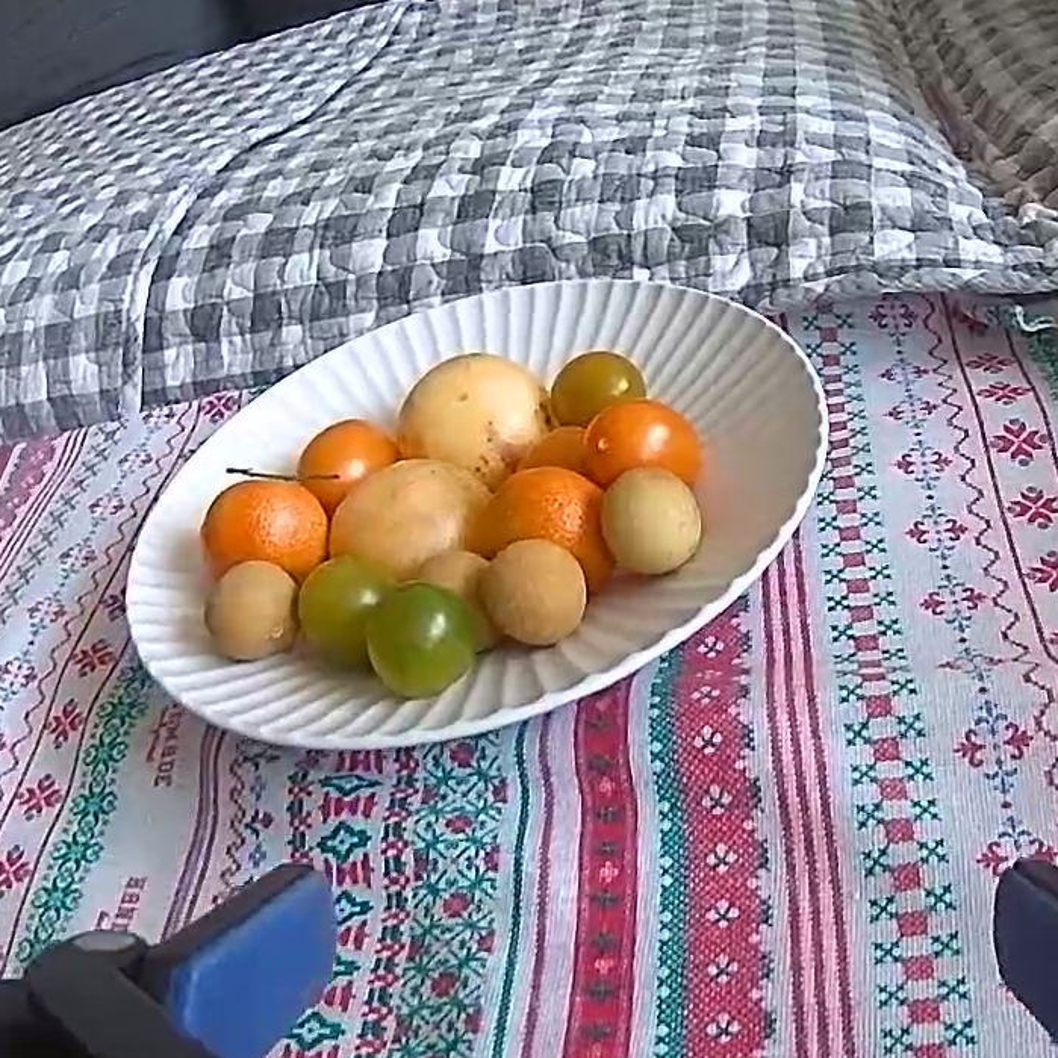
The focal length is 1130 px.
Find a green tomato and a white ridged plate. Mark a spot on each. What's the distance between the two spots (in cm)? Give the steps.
Green tomato: at (424, 634), depth ~ 26.2 cm
White ridged plate: at (751, 395), depth ~ 33.2 cm
Gap across the image ~ 10.8 cm
Depth gap = 33.2 - 26.2 = 7.0 cm
Straight-line distance = sqrt(gap across the image**2 + depth gap**2) = sqrt(10.8**2 + 7.0**2) = 12.9 cm
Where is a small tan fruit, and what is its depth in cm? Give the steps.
Position in the image: (533, 594)
Edges: (479, 592), (586, 592)
Apparent size = 586 - 479 = 107 px
True size ~ 2.7 cm
Depth = focal length * true size / apparent size = 1130 * 2.7 / 107 = 28.5 cm
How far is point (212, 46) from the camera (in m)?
0.854
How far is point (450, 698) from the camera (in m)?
0.265
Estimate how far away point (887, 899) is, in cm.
23.8
